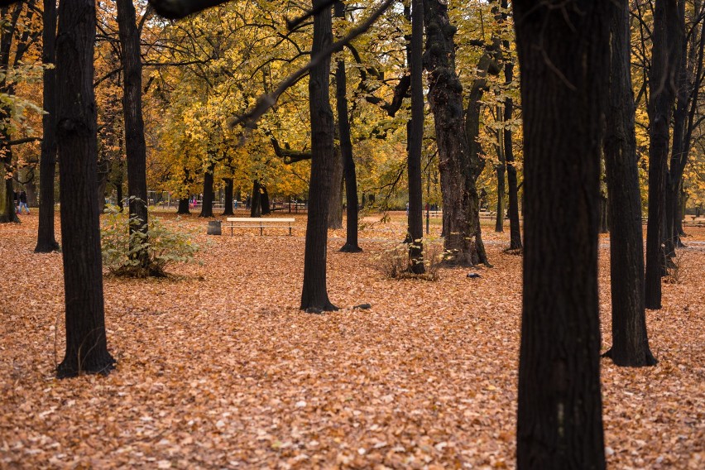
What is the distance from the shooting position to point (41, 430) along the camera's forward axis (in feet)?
14.9

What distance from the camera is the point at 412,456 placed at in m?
4.24

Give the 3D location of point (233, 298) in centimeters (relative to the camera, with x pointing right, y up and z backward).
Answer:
(-205, -109, -1042)

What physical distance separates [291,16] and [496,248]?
33.1 feet

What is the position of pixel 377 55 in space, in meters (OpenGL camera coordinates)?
(0.71, 5.03, -16.95)

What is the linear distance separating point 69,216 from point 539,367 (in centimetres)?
459

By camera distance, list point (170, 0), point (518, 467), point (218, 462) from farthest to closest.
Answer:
1. point (218, 462)
2. point (518, 467)
3. point (170, 0)

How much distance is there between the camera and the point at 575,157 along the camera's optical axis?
2.90 metres

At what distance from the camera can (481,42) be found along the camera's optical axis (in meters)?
15.8

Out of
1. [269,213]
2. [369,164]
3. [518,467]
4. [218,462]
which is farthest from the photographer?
[269,213]

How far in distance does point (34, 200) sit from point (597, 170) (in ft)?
177

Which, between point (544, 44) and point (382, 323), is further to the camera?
point (382, 323)

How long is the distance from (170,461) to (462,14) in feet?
46.3

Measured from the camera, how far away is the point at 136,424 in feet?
15.7

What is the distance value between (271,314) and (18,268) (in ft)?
21.0

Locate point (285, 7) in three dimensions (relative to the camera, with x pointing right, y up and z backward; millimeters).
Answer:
(-1776, 5981, -15891)

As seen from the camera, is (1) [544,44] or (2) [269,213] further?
(2) [269,213]

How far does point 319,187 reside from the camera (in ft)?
29.2

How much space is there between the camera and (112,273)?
38.9 feet

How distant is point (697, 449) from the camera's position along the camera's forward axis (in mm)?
4395

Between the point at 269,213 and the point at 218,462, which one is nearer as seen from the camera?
the point at 218,462

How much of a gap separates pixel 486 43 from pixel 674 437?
12131 millimetres

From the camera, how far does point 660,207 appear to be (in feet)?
30.4
